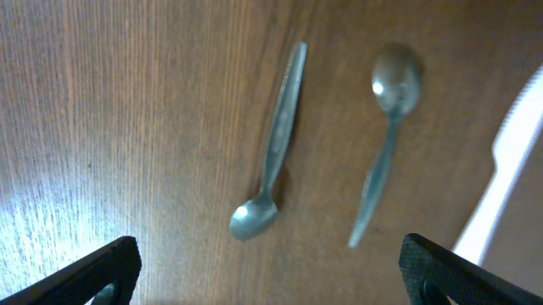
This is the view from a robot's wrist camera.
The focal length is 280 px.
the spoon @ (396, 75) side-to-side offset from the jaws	Right: 0.076 meters.
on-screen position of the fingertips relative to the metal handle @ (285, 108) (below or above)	Below.
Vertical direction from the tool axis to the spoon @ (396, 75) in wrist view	Up.
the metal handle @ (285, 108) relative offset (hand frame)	Right: 0.008 meters; up: 0.024 meters; forward: 0.086 meters.
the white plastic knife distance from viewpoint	0.187 meters.
